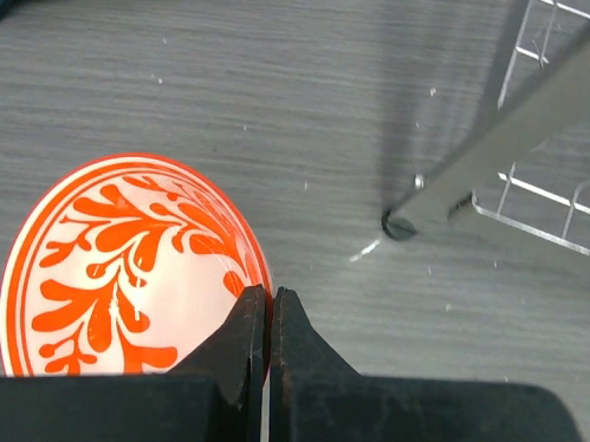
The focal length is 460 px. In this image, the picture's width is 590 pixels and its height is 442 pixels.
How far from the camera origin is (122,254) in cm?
17.8

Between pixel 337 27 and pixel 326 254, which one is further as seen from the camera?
pixel 337 27

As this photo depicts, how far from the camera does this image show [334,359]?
0.287 ft

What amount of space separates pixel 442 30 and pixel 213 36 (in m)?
0.162

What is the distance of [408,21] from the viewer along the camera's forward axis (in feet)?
1.113

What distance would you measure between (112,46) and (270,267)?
18.6 centimetres

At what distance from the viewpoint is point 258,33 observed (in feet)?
1.071

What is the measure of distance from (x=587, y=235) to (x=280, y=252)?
19.9 centimetres

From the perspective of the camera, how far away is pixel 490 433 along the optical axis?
3.2 centimetres

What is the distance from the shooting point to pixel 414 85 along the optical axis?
326 millimetres

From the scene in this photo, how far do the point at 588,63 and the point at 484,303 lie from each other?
0.186 metres

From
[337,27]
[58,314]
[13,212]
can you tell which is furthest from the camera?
[337,27]

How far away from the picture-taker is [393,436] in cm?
3.1

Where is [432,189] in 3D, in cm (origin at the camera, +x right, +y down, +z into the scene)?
(6.7, -1.5, 23.3)

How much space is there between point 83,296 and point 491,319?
0.767 ft

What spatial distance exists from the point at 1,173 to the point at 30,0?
0.418 feet

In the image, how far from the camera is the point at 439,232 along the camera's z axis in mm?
299

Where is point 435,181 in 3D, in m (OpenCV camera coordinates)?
(0.067, -0.019, 0.224)

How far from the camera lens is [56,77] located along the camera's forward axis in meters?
0.305

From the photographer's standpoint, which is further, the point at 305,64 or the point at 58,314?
the point at 305,64

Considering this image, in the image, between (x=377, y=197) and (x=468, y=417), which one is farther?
(x=377, y=197)

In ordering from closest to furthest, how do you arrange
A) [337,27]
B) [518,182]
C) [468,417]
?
[468,417] < [518,182] < [337,27]

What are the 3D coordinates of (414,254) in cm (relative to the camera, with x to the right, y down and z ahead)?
(7.5, 2.1, 29.3)
